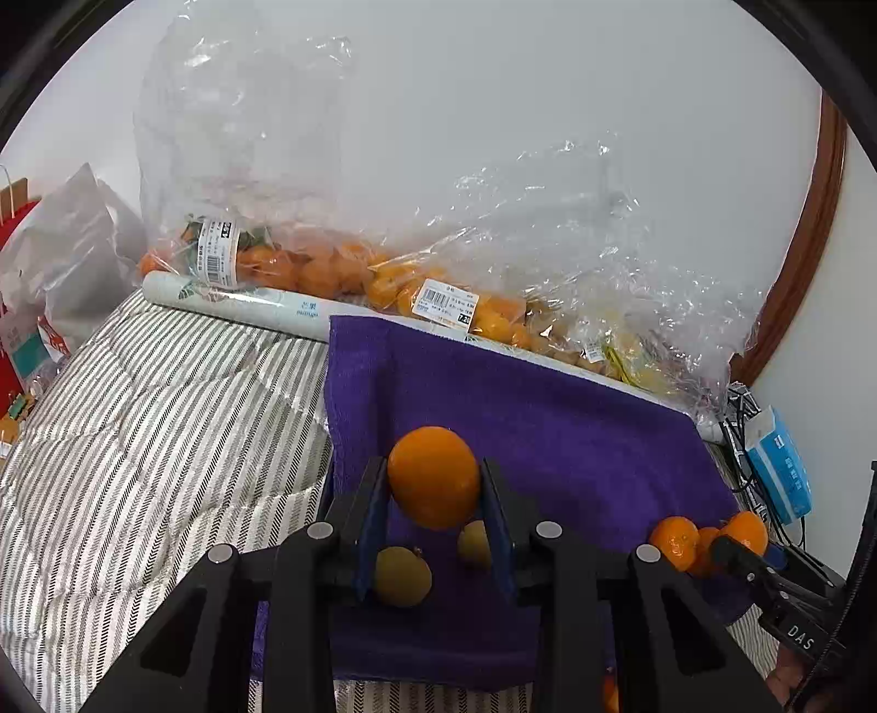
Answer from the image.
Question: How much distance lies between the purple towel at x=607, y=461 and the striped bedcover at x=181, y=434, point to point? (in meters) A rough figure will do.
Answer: approx 0.31 meters

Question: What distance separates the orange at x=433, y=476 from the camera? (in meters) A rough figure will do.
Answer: Estimated at 0.10 meters.

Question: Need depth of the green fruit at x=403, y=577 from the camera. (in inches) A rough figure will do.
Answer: 5 inches from the camera.

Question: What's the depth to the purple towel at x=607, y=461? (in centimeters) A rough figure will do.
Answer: Depth: 24 centimeters.

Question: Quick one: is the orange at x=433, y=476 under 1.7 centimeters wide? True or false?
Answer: False

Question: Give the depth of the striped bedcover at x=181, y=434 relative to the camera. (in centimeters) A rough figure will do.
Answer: Roughly 16 centimeters.

